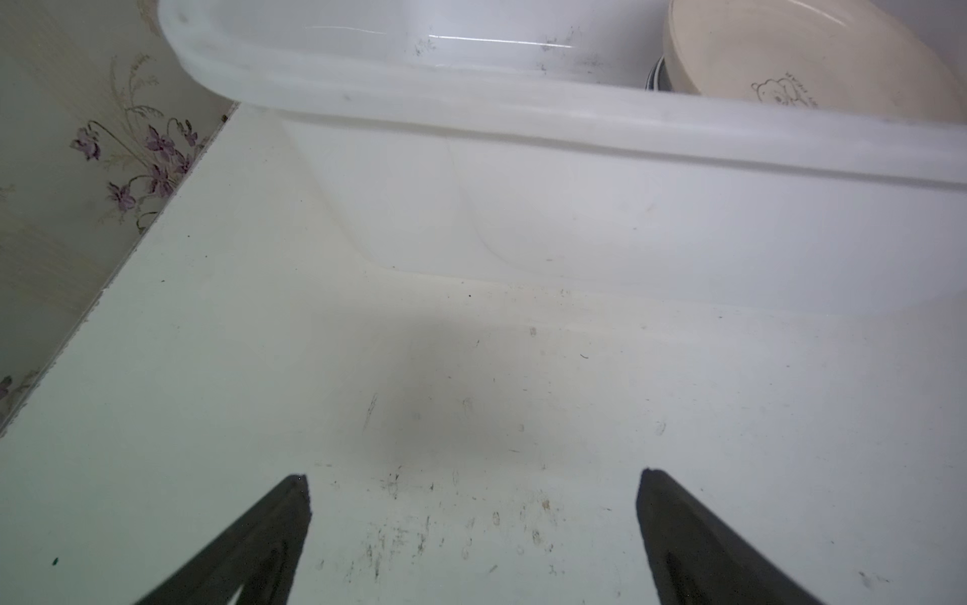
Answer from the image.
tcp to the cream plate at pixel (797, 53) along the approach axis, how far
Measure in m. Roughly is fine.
The cream plate at pixel (797, 53): 0.23 m.
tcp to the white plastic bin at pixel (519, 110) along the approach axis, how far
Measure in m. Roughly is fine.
The white plastic bin at pixel (519, 110): 0.04 m.
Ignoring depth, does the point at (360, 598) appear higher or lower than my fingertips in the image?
The point at (360, 598) is lower in the image.
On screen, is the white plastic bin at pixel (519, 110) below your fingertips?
No.
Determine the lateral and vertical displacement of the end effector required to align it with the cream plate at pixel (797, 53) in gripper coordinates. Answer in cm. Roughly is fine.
The alignment correction needed for the cream plate at pixel (797, 53) in the gripper's frame is 23 cm right and 13 cm up.
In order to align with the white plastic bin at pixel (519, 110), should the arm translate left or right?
It's right for the white plastic bin at pixel (519, 110).
